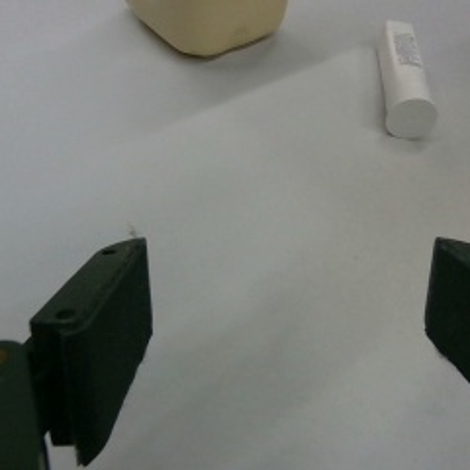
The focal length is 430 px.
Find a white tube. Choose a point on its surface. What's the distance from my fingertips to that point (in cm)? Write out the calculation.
Where the fingertips would meet: pixel (290, 263), depth ≈ 11.4 cm
White tube: pixel (408, 102), depth ≈ 22.3 cm
Ahead = object depth - fingertip depth = 22.3 - 11.4 = 10.9 cm
Right of the fingertips ≈ 7.1 cm
Down from the fingertips ≈ -7.7 cm
Straight-line distance = sqrt(ahead^2 + right^2 + down^2) = sqrt(10.9^2 + 7.1^2 + (-7.7)^2) = 15.1 cm
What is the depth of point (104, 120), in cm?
21.8
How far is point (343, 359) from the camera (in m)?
0.163
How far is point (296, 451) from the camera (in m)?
0.143
